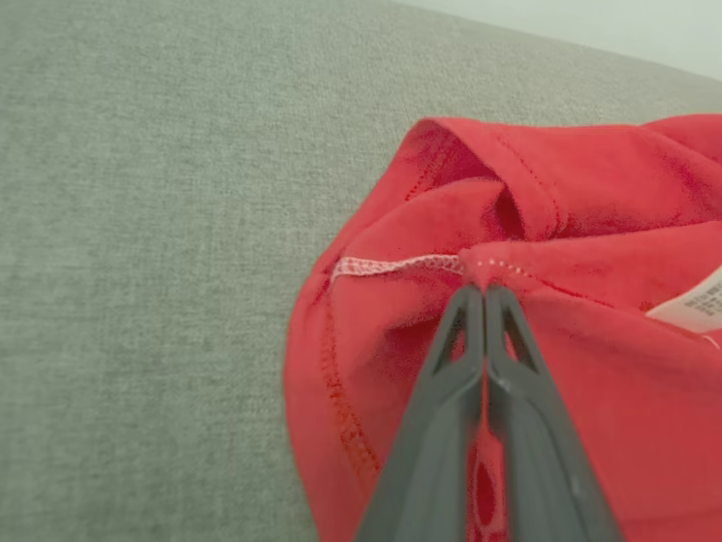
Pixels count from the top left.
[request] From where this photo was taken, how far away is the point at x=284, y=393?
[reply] About 12.1 cm
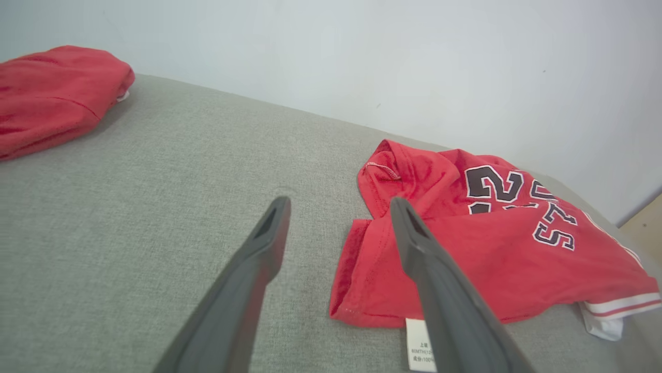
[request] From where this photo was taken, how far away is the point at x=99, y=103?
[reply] About 22.7 cm
